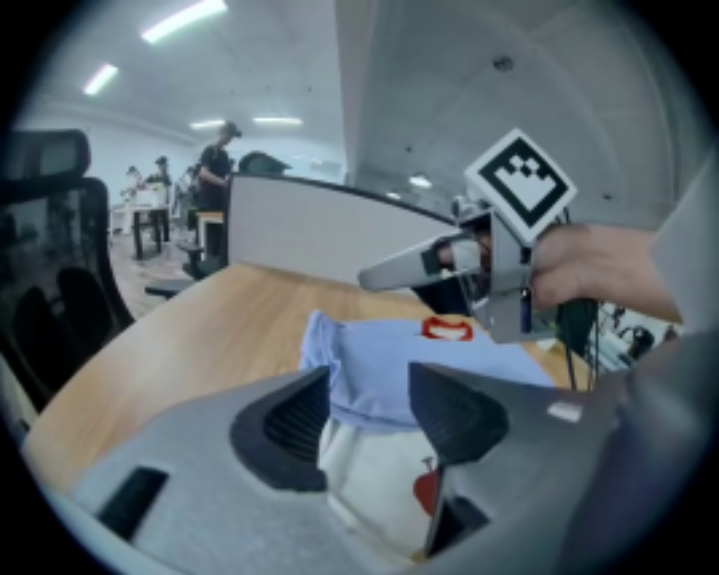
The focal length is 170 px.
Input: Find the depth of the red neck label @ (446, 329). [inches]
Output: 13.5 inches.
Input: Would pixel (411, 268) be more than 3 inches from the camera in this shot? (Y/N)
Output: Y.
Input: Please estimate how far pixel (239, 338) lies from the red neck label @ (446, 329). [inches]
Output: 14.8 inches.
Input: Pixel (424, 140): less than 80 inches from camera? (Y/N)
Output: N.
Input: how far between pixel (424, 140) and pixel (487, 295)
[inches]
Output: 195.9 inches.
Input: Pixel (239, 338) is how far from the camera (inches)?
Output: 7.6 inches.
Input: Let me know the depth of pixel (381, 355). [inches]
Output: 8.8 inches.
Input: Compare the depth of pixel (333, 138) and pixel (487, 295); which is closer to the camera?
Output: Pixel (487, 295).
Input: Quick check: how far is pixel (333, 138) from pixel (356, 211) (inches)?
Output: 200.1 inches.
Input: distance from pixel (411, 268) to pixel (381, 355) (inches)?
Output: 5.5 inches.
